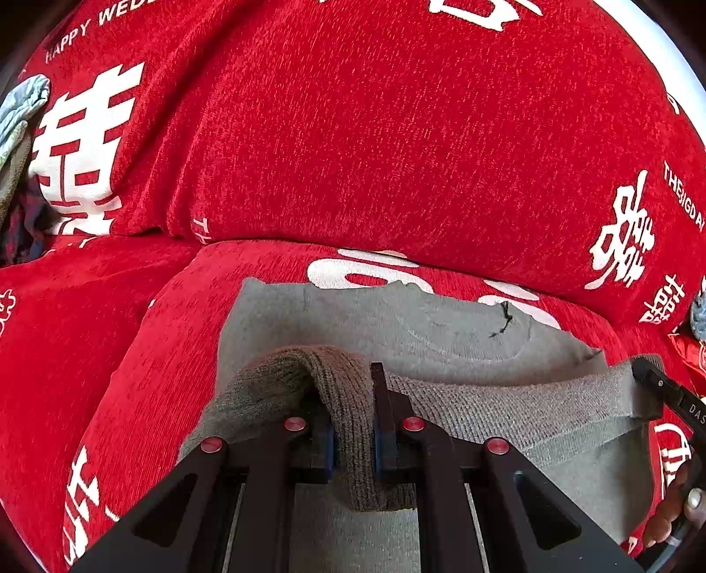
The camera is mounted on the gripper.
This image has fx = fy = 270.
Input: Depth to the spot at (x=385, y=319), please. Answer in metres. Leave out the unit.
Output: 0.241
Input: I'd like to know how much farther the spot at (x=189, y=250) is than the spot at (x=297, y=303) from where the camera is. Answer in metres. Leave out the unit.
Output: 0.102
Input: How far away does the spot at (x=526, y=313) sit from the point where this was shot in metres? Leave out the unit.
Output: 0.302
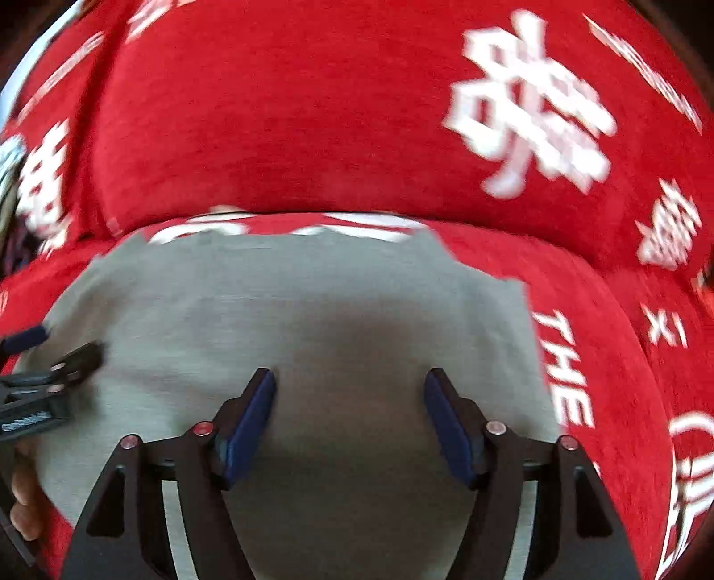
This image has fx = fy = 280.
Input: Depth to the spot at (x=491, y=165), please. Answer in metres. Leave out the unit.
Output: 0.205
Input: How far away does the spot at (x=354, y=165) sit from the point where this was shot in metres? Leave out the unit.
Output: 0.232
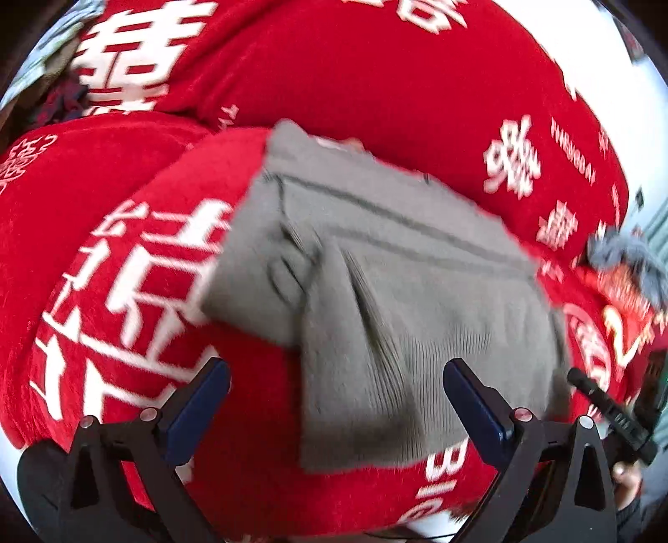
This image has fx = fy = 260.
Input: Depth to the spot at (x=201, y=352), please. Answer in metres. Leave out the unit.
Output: 0.107
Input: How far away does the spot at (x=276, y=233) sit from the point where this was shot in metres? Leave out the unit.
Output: 0.154
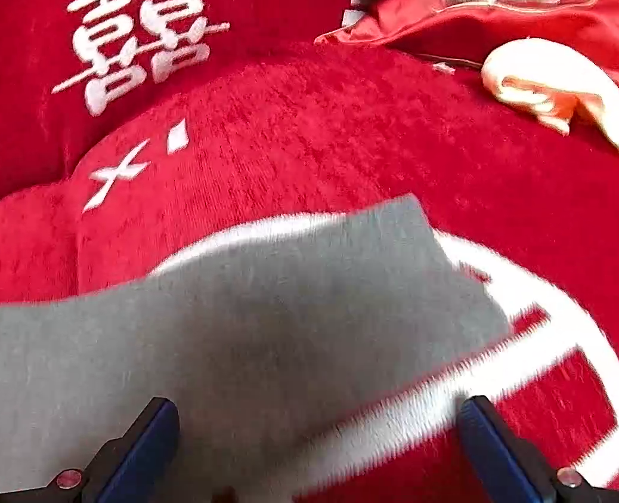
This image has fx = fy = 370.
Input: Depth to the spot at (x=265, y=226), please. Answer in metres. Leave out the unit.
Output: 0.172
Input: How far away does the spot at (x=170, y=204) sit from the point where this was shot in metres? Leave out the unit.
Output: 0.211
